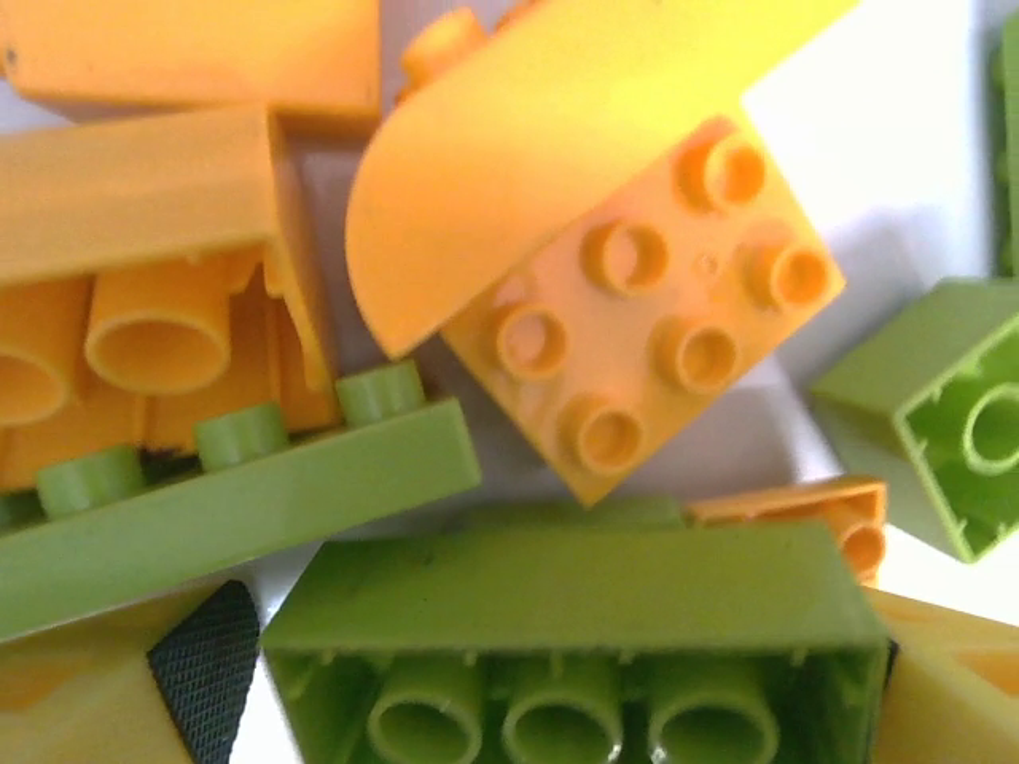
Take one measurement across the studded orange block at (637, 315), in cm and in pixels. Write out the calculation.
Real size ~ 4.7 cm
Edge pixels: (513, 420), (789, 189)
Size in the image = sqrt((789 - 513)**2 + (420 - 189)**2) = 360 px
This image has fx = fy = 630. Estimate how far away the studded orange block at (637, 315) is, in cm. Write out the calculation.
Depth = focal length * real size / size in the image = 630 * 4.7 / 360 = 8.2 cm
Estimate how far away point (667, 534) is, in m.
0.079
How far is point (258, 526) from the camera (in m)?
0.064
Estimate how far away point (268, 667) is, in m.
0.067
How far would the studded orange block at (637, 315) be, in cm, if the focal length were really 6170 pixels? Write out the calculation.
Depth = focal length * real size / size in the image = 6170 * 4.7 / 360 = 80.6 cm
